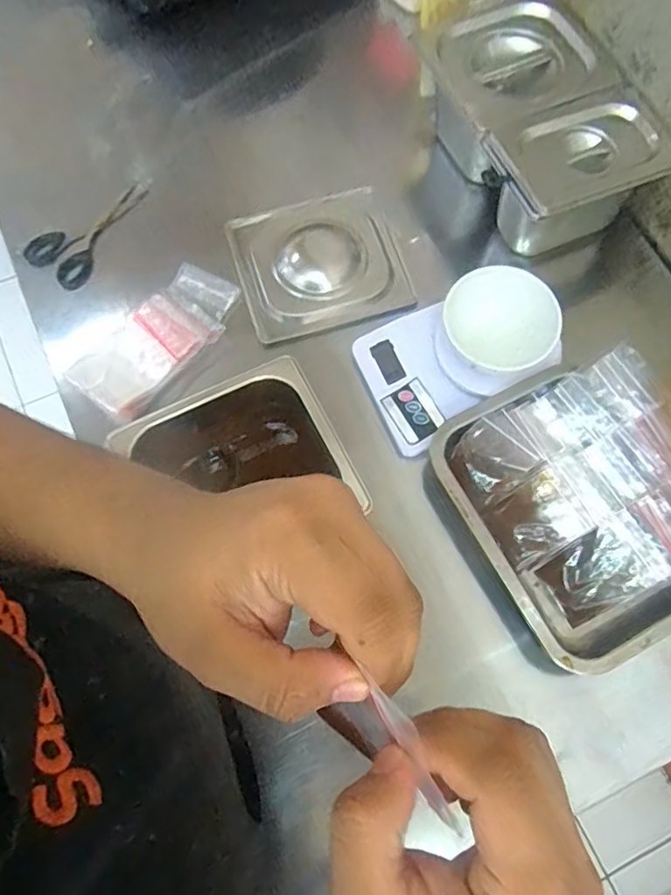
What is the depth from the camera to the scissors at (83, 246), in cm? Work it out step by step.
Edges: (143, 182), (67, 291)
Physical size parallel to the image plane ≈ 15.1 cm
Size in pixels = √((143 − 67)² + (291 − 182)²) = 133 px
Focal length ≈ 580 px
Distance from the camera = focal length × physical size / size in pixels = 580 × 15.1 / 133 = 65.8 cm
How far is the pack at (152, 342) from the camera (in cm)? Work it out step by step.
Edges: (91, 402), (224, 279)
Physical size parallel to the image plane ≈ 18.8 cm
Size in pixels = √((224 − 91)² + (402 − 279)²) = 181 px
Distance from the camera = focal length × physical size / size in pixels = 580 × 18.8 / 181 = 60.2 cm
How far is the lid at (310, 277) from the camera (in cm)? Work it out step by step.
Edges: (239, 285), (399, 241)
Physical size parallel to the image plane ≈ 18.3 cm
Size in pixels = √((399 − 239)² + (285 − 241)²) = 166 px
Distance from the camera = focal length × physical size / size in pixels = 580 × 18.3 / 166 = 63.9 cm
